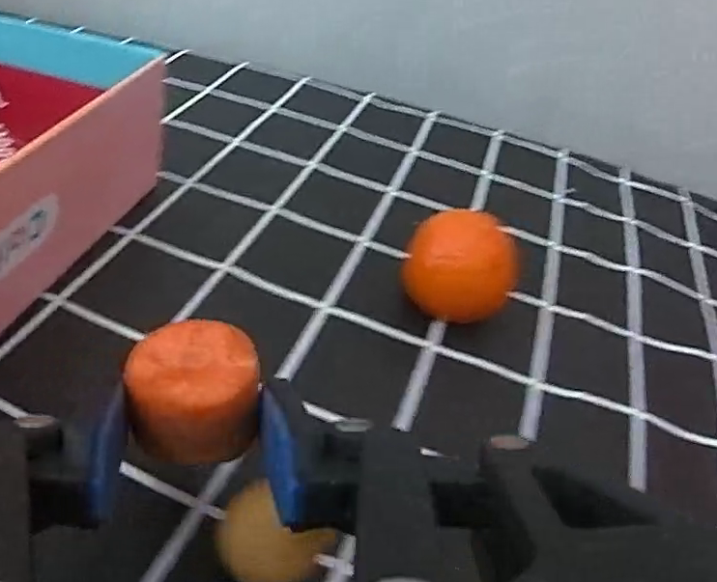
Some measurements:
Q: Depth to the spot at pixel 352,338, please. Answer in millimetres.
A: Roughly 238 mm
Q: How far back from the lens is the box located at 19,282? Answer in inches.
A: Roughly 7.9 in
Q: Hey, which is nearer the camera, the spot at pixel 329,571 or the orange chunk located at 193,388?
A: The orange chunk located at 193,388
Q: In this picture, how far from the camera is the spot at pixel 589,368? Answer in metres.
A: Roughly 0.248 m
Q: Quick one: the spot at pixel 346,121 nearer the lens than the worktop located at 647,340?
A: Nope
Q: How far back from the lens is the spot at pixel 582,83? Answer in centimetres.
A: Roughly 40.4 cm
